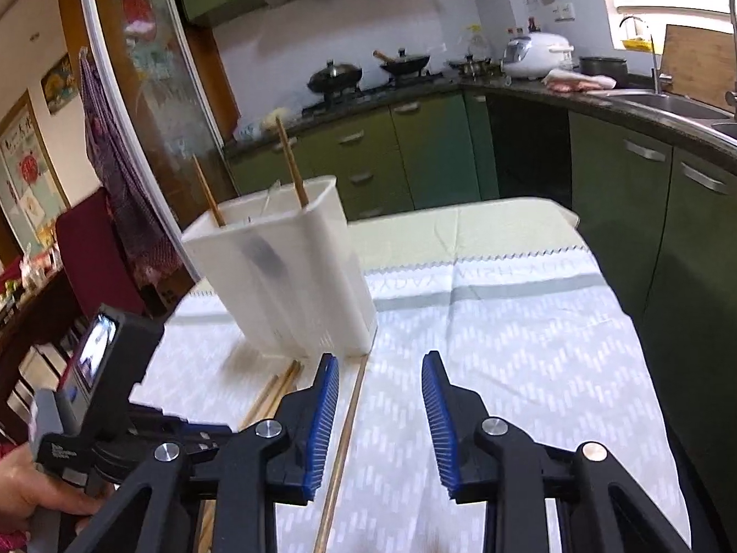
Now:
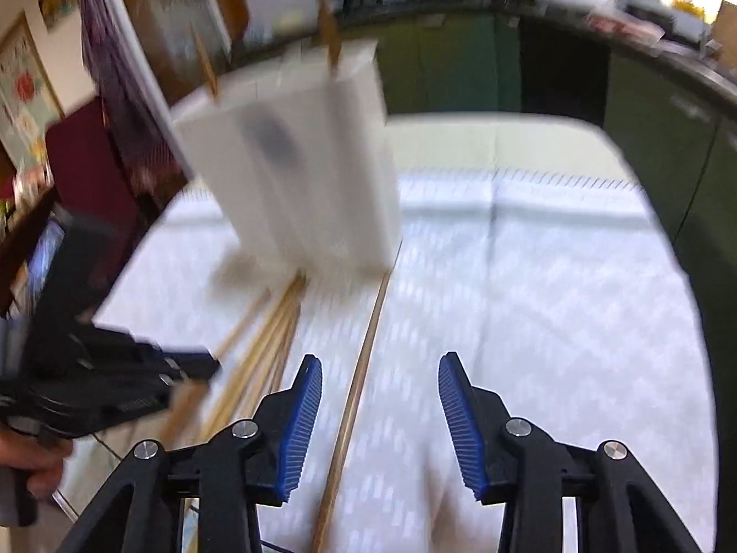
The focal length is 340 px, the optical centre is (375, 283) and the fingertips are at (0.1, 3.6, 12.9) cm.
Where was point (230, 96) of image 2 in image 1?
[228, 218]
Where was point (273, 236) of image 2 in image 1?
[271, 332]
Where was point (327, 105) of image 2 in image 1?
[301, 230]
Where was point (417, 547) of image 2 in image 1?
out of view
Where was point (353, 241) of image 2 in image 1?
[335, 333]
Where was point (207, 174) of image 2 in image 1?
[213, 281]
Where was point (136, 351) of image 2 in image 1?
[167, 424]
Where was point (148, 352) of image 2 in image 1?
[178, 425]
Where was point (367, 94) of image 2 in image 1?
[331, 219]
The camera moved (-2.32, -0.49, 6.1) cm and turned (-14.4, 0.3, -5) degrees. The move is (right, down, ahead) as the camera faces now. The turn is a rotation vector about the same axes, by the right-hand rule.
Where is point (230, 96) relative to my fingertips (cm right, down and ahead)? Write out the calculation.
Same point in image 1: (228, 218)
Lens distortion: too large to triangulate
Depth ≈ 22.0 cm
Right of the camera ≈ -11.4 cm
Down from the camera ≈ -14.7 cm
From the fingertips = (right, down, depth) − fingertips = (-11.4, -14.7, 22.0) − (0.1, 3.6, 12.9) = (-11.5, -18.3, 9.1) cm
Between the fingers? no
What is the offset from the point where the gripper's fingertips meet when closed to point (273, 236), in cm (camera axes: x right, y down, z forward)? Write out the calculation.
Same point in image 1: (271, 332)
Lens distortion: small
Corrected for the turn = (271, 332) rotated by (14.4, -0.3, 5) degrees = (269, 237)
Shift in x = 269 − 273 = -4 px, too small to triangulate
Depth ≈ 26.2 cm
Right of the camera ≈ -8.1 cm
Down from the camera ≈ -3.8 cm
From the fingertips = (right, down, depth) − fingertips = (-8.1, -3.8, 26.2) − (0.1, 3.6, 12.9) = (-8.2, -7.4, 13.3) cm
Between the fingers? no
